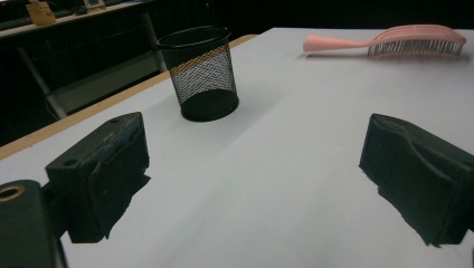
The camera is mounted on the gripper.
**How wide should I open the fingers to get around the cup at (204, 75)?
(A) 14.1 cm
(B) 48.2 cm
(C) 7.6 cm
(D) 26.0 cm**
(C) 7.6 cm

**Say which is nearer to the lens: the cup at (204, 75) or the brush at (391, 41).
(A) the cup
(B) the brush**
(A) the cup

**What would a ruler say the cup at (204, 75) is, lengthwise?
(A) 22.3 cm
(B) 12.7 cm
(C) 39.0 cm
(D) 68.3 cm**
(B) 12.7 cm

